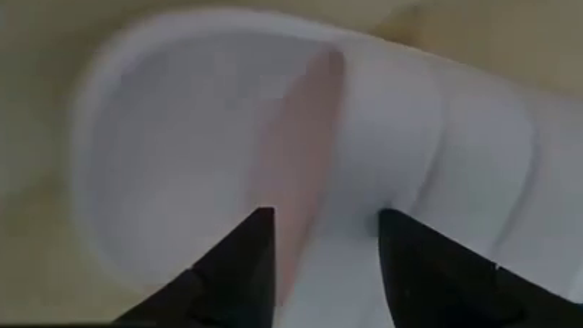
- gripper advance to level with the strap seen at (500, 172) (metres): 0.019
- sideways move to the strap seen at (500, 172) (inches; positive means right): +1.9
